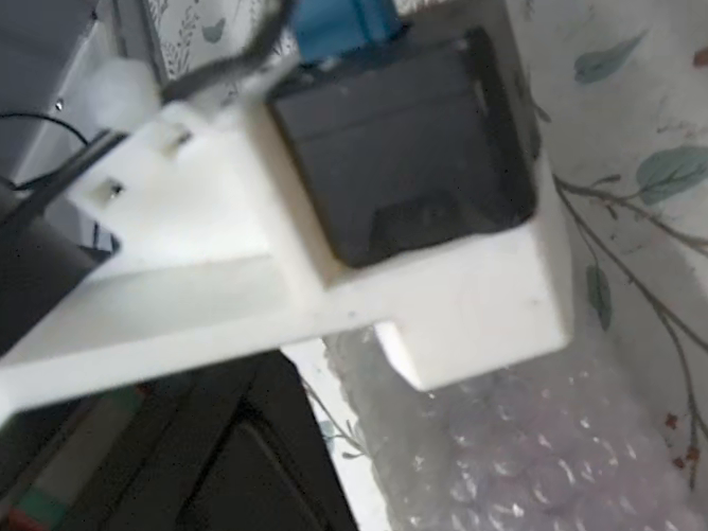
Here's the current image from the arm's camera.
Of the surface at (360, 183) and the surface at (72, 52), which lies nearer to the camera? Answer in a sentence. That would be the surface at (360, 183).
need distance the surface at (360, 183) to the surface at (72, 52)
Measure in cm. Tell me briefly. About 58.5 cm.
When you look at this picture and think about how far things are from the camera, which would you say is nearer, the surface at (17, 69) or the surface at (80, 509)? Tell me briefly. The surface at (80, 509), it seems.
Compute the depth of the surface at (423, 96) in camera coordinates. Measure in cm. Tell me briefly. 9.1 cm.
